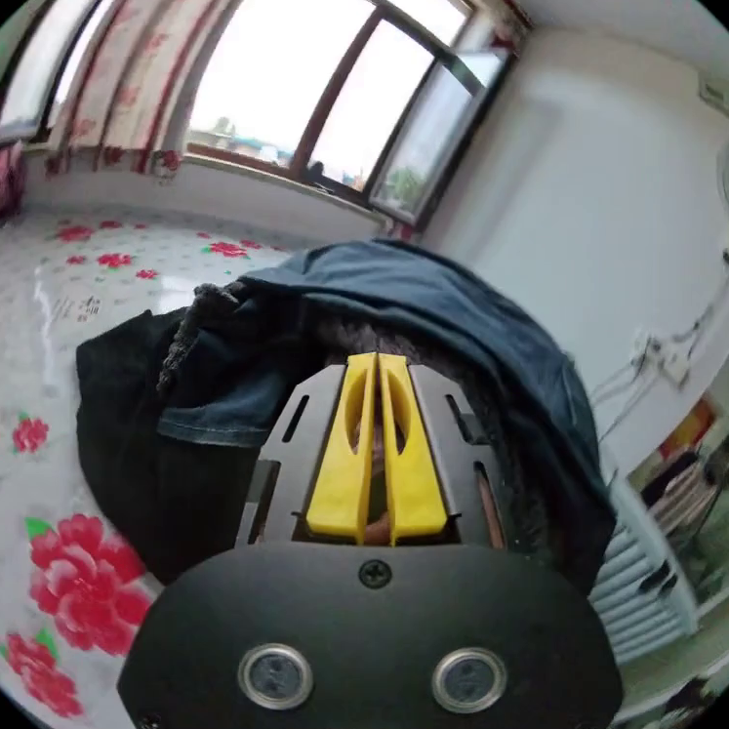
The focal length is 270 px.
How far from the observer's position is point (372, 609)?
39 mm

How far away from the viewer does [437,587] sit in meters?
0.042

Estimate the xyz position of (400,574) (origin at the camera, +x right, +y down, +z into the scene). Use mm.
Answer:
(7, 41, 44)

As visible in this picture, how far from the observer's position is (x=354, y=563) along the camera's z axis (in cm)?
4.7

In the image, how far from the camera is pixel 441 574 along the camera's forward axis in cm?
4.4

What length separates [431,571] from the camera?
44 millimetres

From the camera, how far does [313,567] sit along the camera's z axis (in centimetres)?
4.6

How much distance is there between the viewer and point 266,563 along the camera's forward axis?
46mm

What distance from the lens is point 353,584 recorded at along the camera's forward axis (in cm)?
4.3

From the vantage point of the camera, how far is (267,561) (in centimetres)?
4.6
